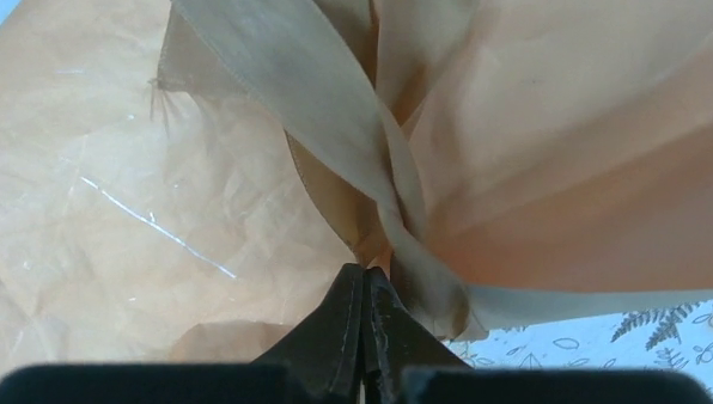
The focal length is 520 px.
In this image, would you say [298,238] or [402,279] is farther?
[298,238]

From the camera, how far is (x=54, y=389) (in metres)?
0.033

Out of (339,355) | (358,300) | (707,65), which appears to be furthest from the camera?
(707,65)

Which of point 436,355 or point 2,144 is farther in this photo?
point 2,144

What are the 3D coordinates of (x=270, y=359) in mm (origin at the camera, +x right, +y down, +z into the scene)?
(-13, 25, 81)

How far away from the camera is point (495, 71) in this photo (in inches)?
5.91

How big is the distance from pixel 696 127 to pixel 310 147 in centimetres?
11.9

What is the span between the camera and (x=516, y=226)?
6.18 inches

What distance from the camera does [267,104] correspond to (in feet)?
0.400

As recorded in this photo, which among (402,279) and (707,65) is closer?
(402,279)

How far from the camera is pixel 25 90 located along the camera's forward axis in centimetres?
12.8

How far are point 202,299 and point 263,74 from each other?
0.237 feet

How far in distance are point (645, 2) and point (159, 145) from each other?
14.0cm

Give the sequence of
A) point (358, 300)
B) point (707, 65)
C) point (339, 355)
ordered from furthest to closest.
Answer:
point (707, 65) > point (358, 300) > point (339, 355)

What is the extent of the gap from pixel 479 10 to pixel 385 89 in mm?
36

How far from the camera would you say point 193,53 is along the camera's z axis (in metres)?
0.129

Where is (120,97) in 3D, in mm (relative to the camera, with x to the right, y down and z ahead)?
(-59, -26, 131)

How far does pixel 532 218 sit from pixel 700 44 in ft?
0.234

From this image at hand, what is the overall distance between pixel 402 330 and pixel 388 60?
7.2 centimetres

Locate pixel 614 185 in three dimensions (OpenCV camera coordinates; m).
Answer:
(0.078, -0.005, 0.155)

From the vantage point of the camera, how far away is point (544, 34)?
0.147 m

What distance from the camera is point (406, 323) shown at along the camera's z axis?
3.83 inches

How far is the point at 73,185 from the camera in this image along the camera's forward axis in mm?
135
